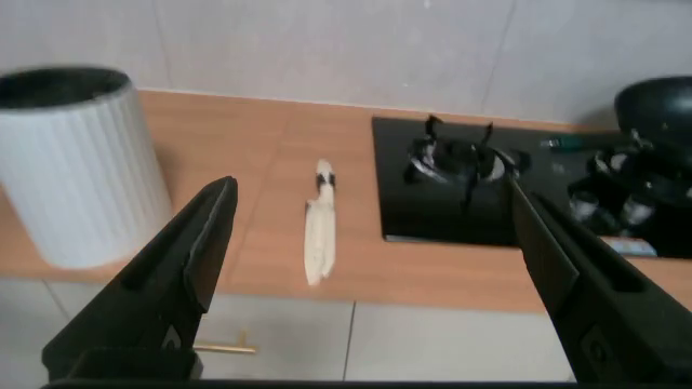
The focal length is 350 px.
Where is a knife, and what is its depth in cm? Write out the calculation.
Position in the image: (320, 219)
Opposite edges: (305, 222), (335, 222)
Apparent size = 335 - 305 = 30 px
Physical size: about 4.4 cm
Depth = focal length * physical size / apparent size = 350 * 4.4 / 30 = 51.3 cm
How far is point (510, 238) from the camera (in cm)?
53.5
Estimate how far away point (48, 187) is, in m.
0.346
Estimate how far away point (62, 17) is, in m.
0.793
